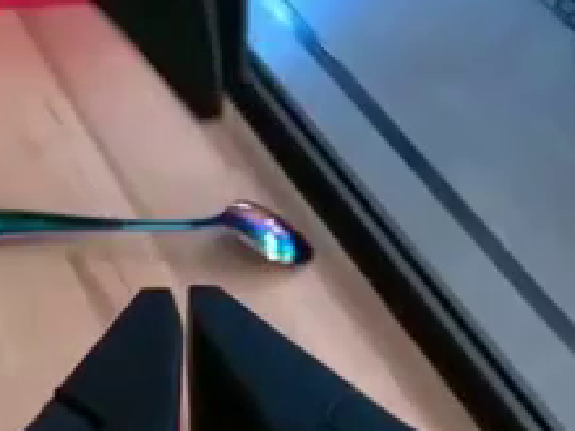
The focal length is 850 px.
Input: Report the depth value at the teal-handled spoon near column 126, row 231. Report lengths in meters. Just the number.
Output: 0.377
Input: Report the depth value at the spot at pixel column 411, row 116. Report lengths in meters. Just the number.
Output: 2.226
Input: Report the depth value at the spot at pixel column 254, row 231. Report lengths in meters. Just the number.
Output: 0.399
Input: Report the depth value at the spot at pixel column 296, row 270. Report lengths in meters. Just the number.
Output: 0.410
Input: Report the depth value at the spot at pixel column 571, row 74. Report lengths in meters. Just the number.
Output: 2.753
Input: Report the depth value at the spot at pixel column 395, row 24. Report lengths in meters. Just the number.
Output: 2.519
